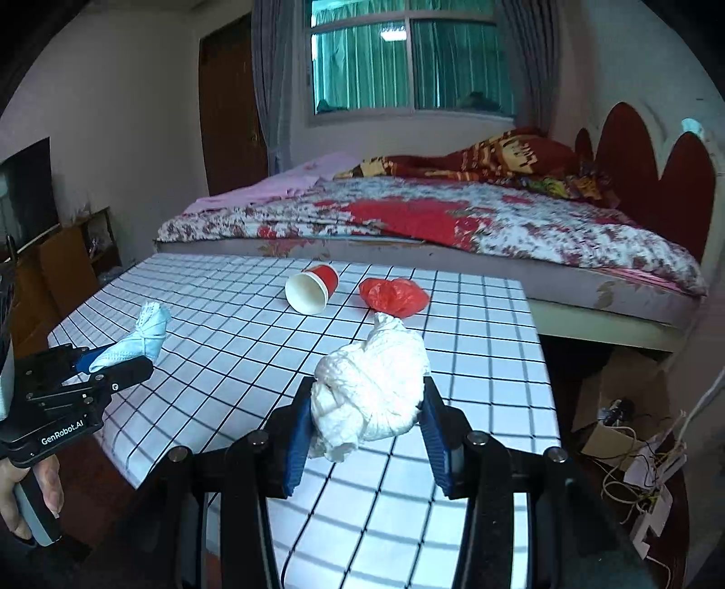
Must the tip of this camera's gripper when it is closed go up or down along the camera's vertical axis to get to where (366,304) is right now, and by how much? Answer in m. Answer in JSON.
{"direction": "up", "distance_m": 0.047}

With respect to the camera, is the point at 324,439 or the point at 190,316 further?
the point at 190,316

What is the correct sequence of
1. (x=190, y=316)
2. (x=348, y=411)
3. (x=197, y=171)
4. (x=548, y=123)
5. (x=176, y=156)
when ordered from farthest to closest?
(x=197, y=171), (x=176, y=156), (x=548, y=123), (x=190, y=316), (x=348, y=411)

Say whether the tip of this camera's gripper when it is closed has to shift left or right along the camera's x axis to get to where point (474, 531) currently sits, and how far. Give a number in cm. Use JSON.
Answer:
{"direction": "right", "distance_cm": 2.2}

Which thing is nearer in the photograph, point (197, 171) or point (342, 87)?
point (342, 87)

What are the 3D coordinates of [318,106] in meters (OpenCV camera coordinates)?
(-0.375, -1.667, 1.784)

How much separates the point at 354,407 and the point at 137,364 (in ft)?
0.536

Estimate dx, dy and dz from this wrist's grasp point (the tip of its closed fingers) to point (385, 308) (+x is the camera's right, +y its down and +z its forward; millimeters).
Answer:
(27, -42, 253)

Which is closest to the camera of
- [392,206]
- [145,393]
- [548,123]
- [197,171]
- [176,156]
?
[145,393]

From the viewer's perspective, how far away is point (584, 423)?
55.9 centimetres

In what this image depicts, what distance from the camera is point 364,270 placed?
557 mm

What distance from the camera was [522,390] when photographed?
10.65 inches

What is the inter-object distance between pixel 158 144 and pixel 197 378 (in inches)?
112.01

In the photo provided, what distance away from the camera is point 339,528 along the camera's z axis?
170 mm

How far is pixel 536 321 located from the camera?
594 mm

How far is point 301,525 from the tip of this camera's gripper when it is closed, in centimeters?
15.1

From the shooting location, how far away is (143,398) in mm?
281

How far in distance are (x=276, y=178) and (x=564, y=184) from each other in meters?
1.452

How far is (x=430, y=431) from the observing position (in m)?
0.089

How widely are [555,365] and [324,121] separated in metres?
2.179

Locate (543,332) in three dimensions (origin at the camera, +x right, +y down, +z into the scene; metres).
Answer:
(0.455, 0.052, 0.606)

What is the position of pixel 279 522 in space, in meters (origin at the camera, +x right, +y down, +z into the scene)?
(-0.070, 0.173, 0.173)

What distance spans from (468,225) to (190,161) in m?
2.902

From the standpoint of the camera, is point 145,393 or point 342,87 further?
point 342,87

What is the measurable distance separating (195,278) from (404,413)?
0.666m

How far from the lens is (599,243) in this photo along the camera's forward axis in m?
0.459

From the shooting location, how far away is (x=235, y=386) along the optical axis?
1.022 feet
